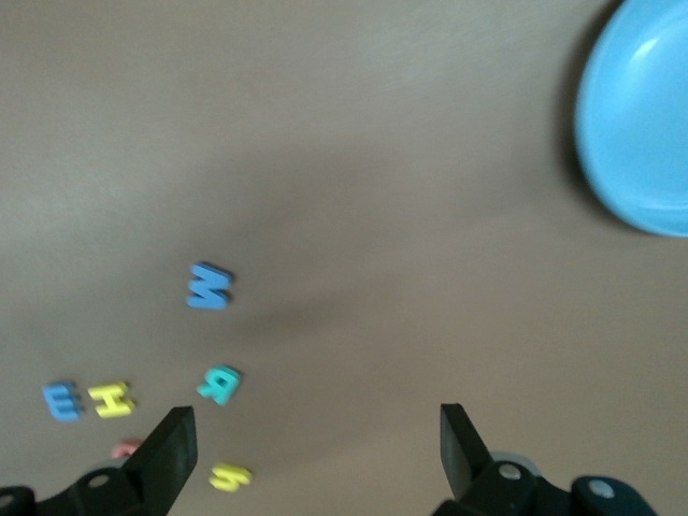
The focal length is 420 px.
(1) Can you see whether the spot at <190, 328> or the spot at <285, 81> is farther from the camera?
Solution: spot at <190, 328>
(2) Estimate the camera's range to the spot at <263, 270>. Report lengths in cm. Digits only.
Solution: 35.0
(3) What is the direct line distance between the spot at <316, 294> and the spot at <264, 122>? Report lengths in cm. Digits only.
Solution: 14.5
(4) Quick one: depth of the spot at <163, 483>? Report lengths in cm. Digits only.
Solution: 12.3
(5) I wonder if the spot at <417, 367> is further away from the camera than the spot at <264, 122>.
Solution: Yes
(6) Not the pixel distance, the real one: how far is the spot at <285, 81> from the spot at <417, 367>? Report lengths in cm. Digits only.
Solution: 26.5
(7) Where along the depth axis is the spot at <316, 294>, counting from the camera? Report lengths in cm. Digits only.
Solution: 35.6
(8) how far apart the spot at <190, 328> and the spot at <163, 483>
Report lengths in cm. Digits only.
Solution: 26.0
